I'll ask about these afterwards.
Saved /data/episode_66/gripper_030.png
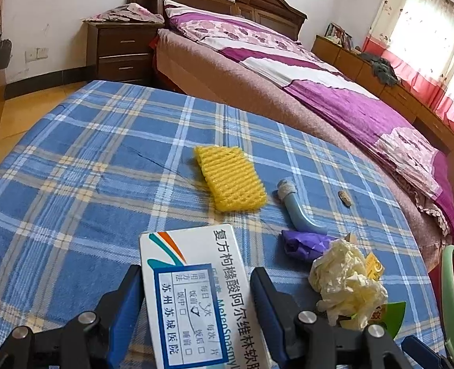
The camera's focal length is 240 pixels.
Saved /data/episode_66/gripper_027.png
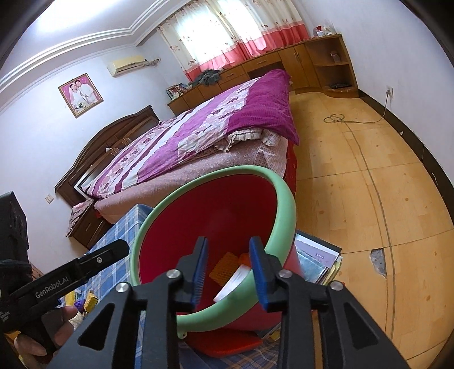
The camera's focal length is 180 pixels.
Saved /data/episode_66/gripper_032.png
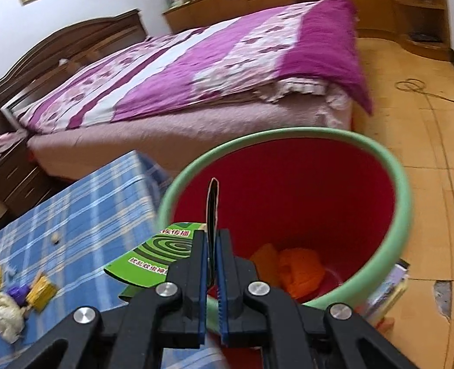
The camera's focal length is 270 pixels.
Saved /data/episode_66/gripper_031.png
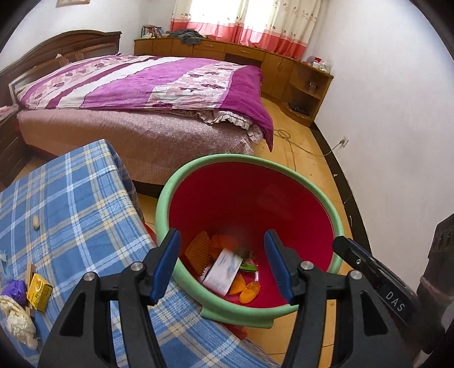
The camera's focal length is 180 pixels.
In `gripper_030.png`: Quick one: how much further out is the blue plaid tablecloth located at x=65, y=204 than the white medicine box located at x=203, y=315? About 7.3 centimetres
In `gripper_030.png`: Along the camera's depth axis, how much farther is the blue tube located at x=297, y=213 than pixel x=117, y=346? About 16.7 centimetres
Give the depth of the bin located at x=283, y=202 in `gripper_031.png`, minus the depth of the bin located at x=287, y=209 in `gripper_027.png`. 16.2 centimetres
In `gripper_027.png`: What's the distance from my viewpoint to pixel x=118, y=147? About 203.2 centimetres
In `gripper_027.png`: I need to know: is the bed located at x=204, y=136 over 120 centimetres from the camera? No
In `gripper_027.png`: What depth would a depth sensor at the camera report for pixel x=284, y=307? About 6.7 centimetres
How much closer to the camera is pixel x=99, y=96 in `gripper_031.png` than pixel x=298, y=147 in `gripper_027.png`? 64.9 centimetres
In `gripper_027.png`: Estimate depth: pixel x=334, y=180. About 85.8 centimetres
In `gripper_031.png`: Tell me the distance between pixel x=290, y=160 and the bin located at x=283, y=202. About 118.9 centimetres
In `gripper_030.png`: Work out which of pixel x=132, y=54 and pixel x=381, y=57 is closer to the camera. Pixel x=132, y=54
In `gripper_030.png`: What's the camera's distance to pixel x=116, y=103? About 29.8 centimetres
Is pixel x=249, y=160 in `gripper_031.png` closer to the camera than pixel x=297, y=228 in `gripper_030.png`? No
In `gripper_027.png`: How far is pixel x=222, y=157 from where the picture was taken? About 62.7 centimetres
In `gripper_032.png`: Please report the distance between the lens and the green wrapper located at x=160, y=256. About 12.3 centimetres
